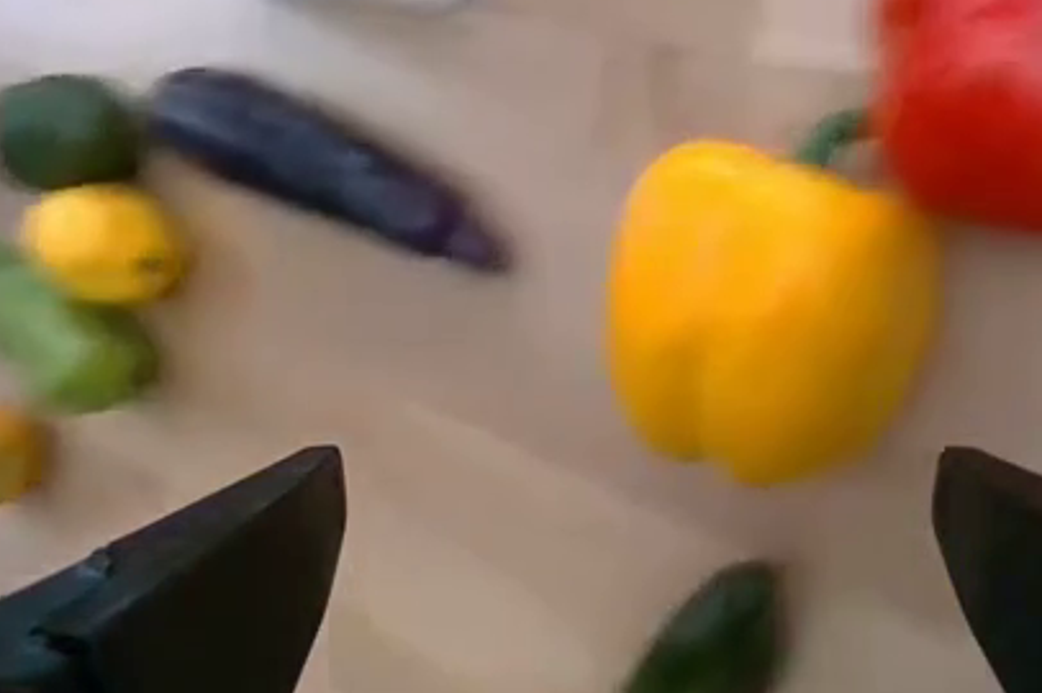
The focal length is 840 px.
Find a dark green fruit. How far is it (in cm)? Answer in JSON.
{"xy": [65, 132], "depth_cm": 35.4}
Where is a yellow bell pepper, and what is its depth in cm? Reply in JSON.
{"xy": [776, 260], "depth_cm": 17.1}
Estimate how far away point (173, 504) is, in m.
0.399
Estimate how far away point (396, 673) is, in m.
0.331
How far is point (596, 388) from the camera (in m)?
0.274
